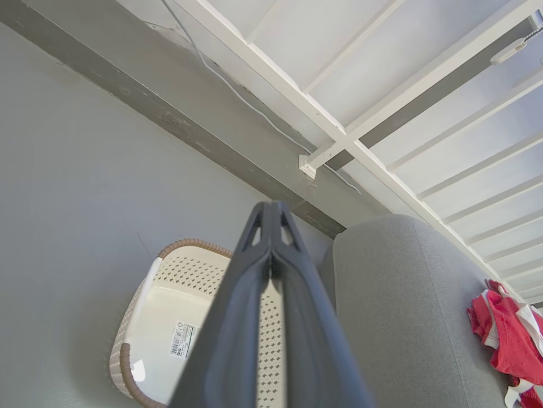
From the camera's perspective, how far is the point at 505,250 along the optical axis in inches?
49.59

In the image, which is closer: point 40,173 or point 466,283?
point 40,173

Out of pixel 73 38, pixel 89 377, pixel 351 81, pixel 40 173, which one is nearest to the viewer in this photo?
pixel 89 377

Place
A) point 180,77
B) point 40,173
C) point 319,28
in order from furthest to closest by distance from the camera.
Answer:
point 319,28
point 180,77
point 40,173

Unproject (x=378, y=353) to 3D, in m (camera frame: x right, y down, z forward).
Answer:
(0.194, 0.273, 0.515)

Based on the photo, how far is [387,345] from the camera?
1.672ft

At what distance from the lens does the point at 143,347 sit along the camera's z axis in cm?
43.5

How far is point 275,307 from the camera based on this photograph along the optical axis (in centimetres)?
53.6

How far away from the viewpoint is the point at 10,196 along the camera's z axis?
40.4 cm

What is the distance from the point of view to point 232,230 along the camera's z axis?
680mm

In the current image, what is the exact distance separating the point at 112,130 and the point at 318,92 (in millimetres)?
678

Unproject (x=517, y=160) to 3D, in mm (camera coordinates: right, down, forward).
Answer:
(883, -156, 999)

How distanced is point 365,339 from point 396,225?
26.0 centimetres

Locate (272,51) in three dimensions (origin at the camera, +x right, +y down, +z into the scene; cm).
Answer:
(0.2, -48.9, 87.1)

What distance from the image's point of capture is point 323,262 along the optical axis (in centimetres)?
78.1

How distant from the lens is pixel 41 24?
20.09 inches

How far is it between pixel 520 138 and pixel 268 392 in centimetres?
116.4

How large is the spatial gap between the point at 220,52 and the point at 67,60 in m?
0.455

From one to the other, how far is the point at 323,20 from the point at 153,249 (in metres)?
0.791

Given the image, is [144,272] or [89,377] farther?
[144,272]

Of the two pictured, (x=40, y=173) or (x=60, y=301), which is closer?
(x=60, y=301)

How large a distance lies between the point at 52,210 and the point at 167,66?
18.01 inches

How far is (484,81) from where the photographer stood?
86.9 centimetres
